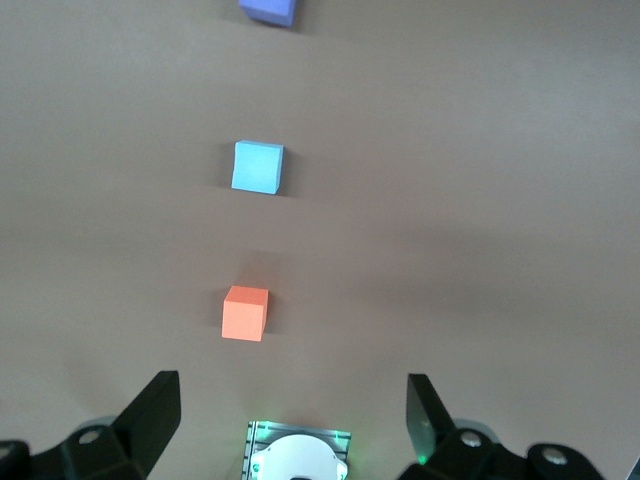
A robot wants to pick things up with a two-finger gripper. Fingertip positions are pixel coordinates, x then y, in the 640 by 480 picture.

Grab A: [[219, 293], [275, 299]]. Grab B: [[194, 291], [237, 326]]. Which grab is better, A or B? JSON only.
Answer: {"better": "A", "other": "finger_hits_object"}

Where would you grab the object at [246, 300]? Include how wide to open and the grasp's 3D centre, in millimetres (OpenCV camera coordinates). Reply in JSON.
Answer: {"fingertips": [[220, 308], [270, 315]], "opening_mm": 81, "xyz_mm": [-124, 114, 623]}

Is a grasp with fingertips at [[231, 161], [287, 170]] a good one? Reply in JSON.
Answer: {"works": true}

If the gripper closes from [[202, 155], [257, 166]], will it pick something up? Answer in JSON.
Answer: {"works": false, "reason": "finger_hits_object"}

